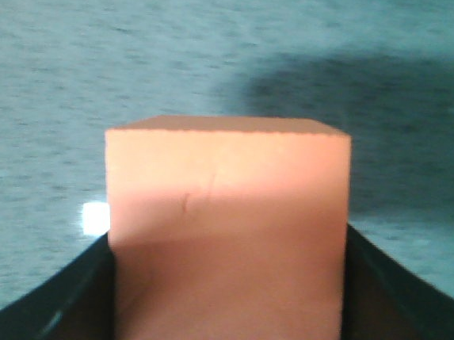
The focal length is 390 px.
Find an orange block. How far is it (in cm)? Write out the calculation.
Pixel: (229, 205)
Edges: (111, 227), (345, 227)
Size in pixels = 345 - 111 = 234 px
Actual size: about 5.8 cm
Depth = focal length * actual size / size in pixels = 390 * 5.8 / 234 = 9.7 cm
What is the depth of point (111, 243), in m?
0.094
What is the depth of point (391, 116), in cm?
17.5
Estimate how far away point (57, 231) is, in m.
0.203
